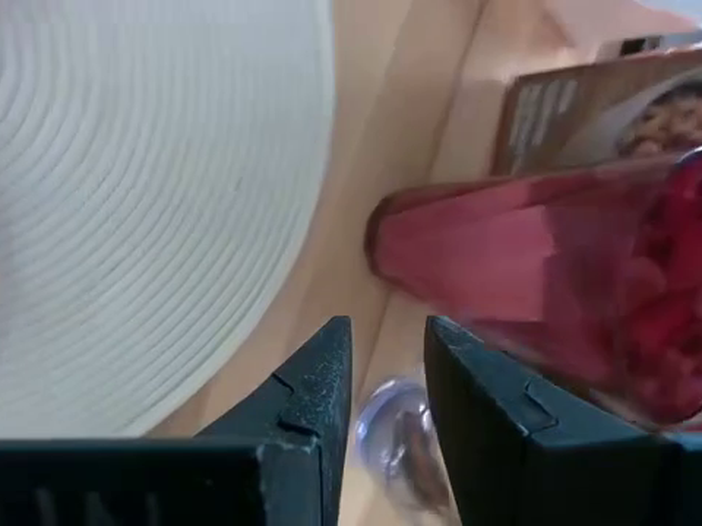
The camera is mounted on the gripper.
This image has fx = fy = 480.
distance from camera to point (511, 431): 6.5 centimetres
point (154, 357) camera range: 22.2 centimetres
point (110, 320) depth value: 21.1 centimetres
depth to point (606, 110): 26.6 centimetres
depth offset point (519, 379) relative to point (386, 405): -20.4 centimetres
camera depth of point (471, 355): 8.4 centimetres
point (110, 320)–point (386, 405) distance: 15.6 centimetres
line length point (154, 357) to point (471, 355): 18.1 centimetres
